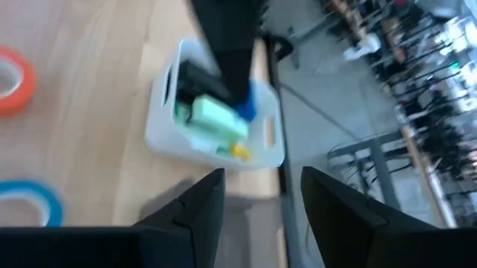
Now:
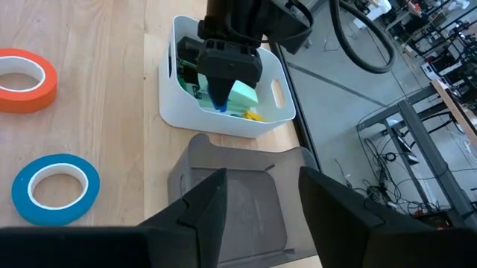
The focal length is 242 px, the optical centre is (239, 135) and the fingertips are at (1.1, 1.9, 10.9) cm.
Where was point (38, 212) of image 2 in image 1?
out of view
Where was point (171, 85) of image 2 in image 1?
[164, 115]
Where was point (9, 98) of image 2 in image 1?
out of view
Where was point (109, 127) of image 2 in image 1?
[86, 145]
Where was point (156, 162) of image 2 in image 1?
[131, 193]
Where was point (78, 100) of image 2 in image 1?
[56, 109]
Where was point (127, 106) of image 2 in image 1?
[110, 123]
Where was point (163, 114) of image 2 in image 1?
[148, 139]
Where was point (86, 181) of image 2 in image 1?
[49, 209]
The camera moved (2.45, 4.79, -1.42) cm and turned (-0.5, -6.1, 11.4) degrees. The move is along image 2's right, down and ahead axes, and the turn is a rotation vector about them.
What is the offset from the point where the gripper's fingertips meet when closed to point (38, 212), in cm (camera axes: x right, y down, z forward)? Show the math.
Same point in image 1: out of view, so can't triangulate
Depth ≈ 19.7 cm
Right of the camera ≈ -16.6 cm
Down from the camera ≈ 6.3 cm
From the fingertips = (right, down, depth) - fingertips = (-16.6, 6.3, 19.7) - (1.1, 1.9, 10.9) = (-17.7, 4.4, 8.8) cm
Between the fingers? no
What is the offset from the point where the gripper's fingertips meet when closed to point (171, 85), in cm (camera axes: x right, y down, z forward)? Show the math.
Same point in image 1: (164, 115)
Lens distortion: small
Without the rotation = (164, 115) rotated by (0.5, 6.1, -11.4) degrees = (189, 126)
Shift in y = 126 - 85 = 41 px
Pixels from centre = 126 - 135 = -9 px
Depth = (focal length * move down - pixels from centre * move ahead) / shift = (242 * 4.79 - (-9) * (-1.42)) / 41 = (1159.18 - 12.78) / 41 = 1146.4 / 41 = 28.0 cm
Right of the camera = (x - centre x) * depth / focal length = (171 - 239) * 28.0 / 242 = -7.9 cm
Down from the camera = (y - centre y) * depth / focal length = (85 - 135) * 28.0 / 242 = -5.8 cm
From the fingertips = (right, down, depth) - fingertips = (-7.9, -5.8, 28.0) - (1.1, 1.9, 10.9) = (-9.0, -7.7, 17.1) cm
Between the fingers? no
